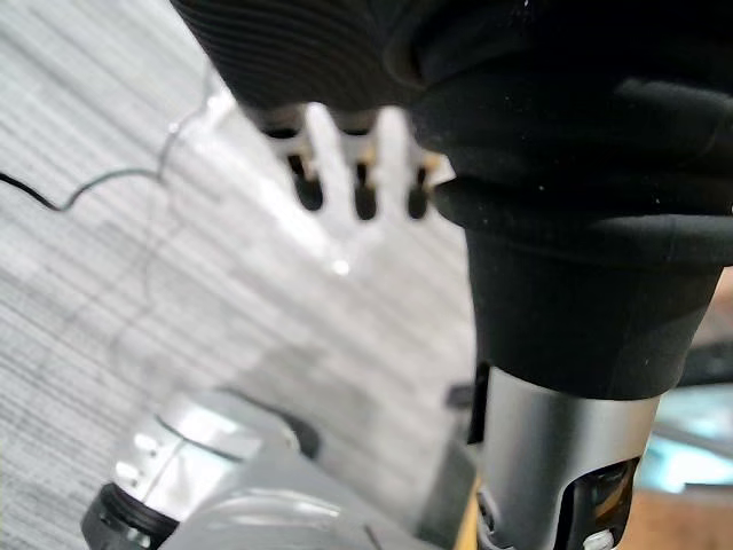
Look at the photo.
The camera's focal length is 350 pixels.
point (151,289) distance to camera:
0.498 metres.
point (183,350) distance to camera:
0.495 metres.
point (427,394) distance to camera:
0.662 metres.
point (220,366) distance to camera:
0.511 metres.
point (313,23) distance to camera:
0.066 metres.
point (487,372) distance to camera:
0.069 metres.
